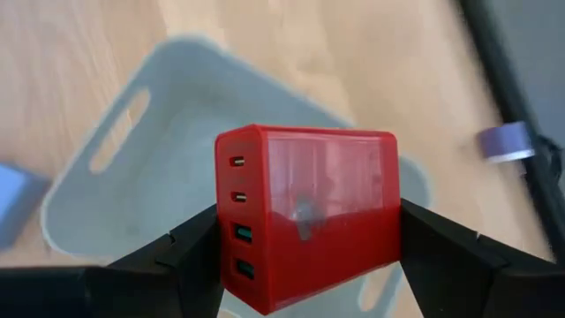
[INFO] distance camera to the red charger block (inches): 3.0
[INFO] the red charger block width estimate (inches): 2.3
